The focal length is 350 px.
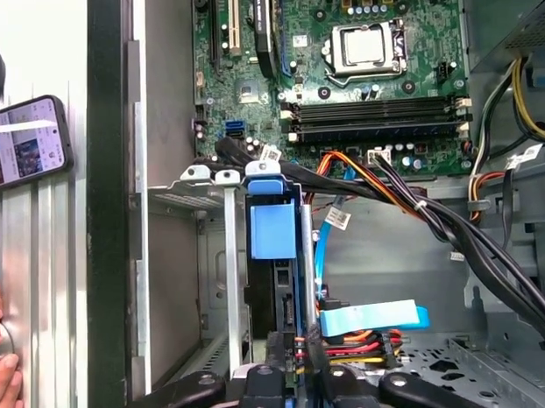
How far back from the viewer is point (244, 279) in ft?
0.564

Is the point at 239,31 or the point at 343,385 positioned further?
the point at 239,31

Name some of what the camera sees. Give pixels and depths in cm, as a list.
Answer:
- disk [272, 230]: 16.8 cm

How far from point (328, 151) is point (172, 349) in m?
0.188

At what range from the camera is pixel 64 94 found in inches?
14.00

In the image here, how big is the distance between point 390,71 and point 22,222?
0.387m

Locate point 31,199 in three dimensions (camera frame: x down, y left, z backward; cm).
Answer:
(-0.5, 24.5, -35.1)

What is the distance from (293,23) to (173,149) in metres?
0.171

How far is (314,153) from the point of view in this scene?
31.0 cm

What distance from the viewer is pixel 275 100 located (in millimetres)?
319

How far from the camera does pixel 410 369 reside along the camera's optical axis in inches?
10.02

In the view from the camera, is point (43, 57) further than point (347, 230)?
Yes

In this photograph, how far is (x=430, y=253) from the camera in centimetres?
31.3

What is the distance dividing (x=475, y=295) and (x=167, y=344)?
0.220m

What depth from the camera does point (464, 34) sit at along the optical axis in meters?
0.314

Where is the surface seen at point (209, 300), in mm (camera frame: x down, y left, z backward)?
(90, 58, -320)

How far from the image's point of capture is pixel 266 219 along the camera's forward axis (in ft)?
0.553

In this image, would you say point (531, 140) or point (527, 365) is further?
point (531, 140)
